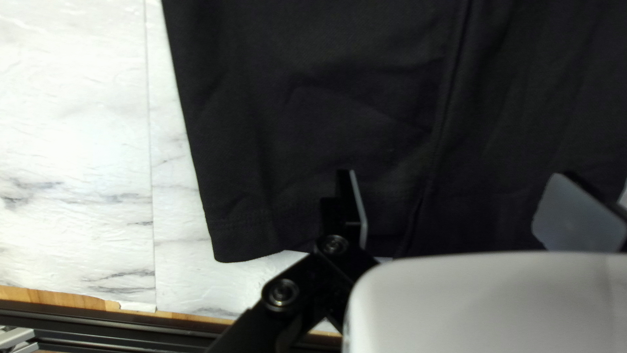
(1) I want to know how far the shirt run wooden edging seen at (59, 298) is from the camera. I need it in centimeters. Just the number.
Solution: 23.5
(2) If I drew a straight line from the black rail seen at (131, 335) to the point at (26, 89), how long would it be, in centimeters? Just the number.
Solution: 16.4
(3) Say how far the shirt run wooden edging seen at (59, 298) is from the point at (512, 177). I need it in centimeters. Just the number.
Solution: 29.3
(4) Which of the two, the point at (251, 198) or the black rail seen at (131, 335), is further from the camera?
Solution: black rail seen at (131, 335)
